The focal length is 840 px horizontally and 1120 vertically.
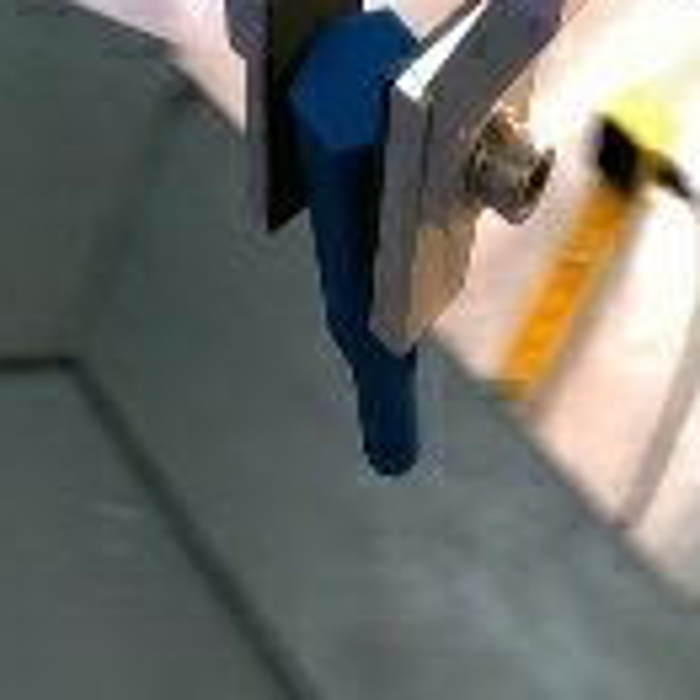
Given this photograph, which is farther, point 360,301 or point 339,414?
point 339,414

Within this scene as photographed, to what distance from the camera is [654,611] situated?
0.516 m

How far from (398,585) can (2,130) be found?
356mm

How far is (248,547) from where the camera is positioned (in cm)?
55.0

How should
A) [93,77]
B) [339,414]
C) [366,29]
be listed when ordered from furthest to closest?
[93,77], [339,414], [366,29]

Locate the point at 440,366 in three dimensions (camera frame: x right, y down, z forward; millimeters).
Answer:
(63, 9, 594)

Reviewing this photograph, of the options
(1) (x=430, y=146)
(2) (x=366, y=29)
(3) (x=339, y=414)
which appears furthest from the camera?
(3) (x=339, y=414)

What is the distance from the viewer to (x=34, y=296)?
1.943ft

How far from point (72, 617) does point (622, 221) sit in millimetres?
421

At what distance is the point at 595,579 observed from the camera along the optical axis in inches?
20.74

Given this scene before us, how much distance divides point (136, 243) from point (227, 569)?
0.222 meters

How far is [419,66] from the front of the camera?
118mm

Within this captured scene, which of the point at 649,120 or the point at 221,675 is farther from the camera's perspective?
the point at 649,120

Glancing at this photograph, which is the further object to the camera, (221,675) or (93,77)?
(93,77)

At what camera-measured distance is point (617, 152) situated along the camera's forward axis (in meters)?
0.609

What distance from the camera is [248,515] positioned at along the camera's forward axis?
55.8 cm

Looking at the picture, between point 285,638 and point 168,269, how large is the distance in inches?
9.47

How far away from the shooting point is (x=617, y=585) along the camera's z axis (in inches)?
20.64

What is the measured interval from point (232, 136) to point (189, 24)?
155 millimetres

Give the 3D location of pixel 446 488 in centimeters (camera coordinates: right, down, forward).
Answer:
(6.3, 6.9, 55.7)

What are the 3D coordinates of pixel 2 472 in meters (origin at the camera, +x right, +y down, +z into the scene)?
(-0.214, 0.057, 0.501)

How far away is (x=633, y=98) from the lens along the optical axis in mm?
602

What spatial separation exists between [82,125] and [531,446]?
14.76 inches
